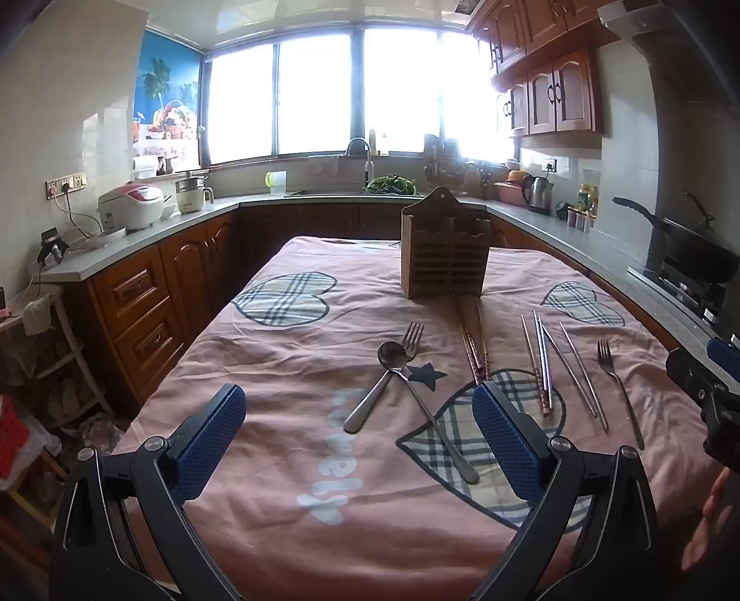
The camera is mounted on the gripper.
Q: What's the depth of the rice cooker at (132, 206) in this frame?
A: Roughly 34.4 in.
Q: Distance between the spoon at (392, 356) and the fork at (413, 335) please
A: Roughly 2.6 in.
Q: Who is nearer to the camera, the fork at (413, 335) or the pink-clothed table at (287, 370)?
A: The pink-clothed table.
Q: Estimate the distance that separates point (485, 77) and the rice cooker at (132, 206).
A: Roughly 88.6 in.
Q: The slotted wooden utensil holder at (445, 250) nearer to the lens than the spoon at (392, 356)? (yes/no)
A: No.
Q: Estimate the camera's range to point (485, 77).
A: Roughly 54.3 in.
Q: Say the depth of point (172, 242).
A: Roughly 38.7 in.
Q: What's nearer the camera in this picture, point (526, 481) or point (575, 144)?
A: Point (526, 481).
